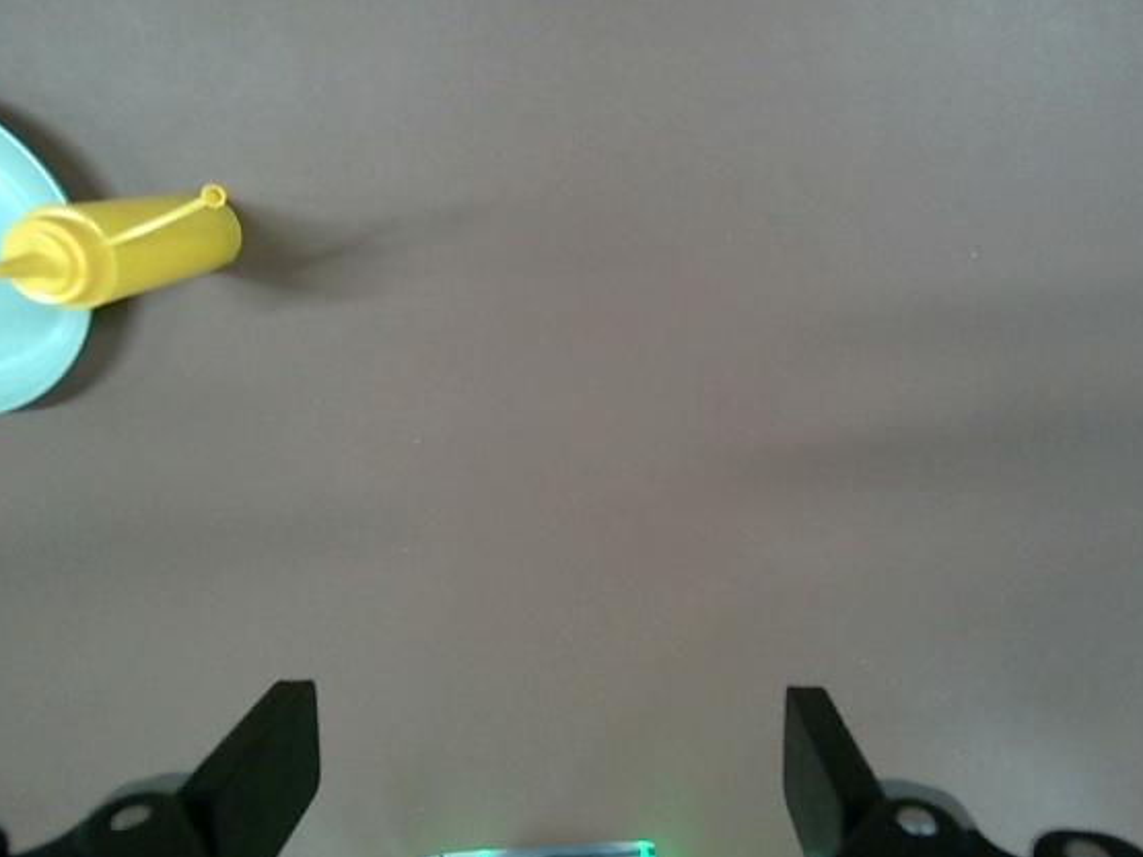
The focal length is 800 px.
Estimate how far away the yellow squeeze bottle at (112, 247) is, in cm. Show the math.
True size ≈ 4.5 cm
Edges: (107, 201), (119, 297)
Apparent size = √((119 − 107)² + (297 − 201)²) = 97 px
Distance = focal length × true size ÷ apparent size = 800 × 4.5 ÷ 97 = 37.1 cm
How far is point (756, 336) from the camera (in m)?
0.517
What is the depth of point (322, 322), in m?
0.509
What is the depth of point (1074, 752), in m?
0.626
